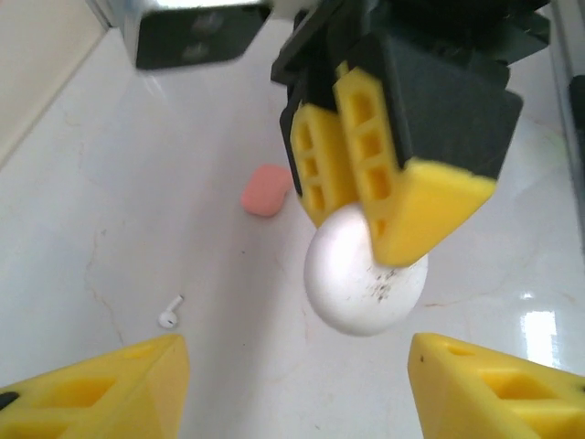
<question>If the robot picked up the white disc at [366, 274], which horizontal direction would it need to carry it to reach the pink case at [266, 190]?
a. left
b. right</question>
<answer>a. left</answer>
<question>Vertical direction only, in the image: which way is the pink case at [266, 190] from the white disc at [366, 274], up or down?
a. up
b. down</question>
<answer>a. up</answer>
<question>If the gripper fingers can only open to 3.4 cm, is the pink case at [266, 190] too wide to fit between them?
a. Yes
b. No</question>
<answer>a. Yes</answer>
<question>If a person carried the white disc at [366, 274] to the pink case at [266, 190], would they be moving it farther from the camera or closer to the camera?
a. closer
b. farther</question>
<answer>b. farther</answer>
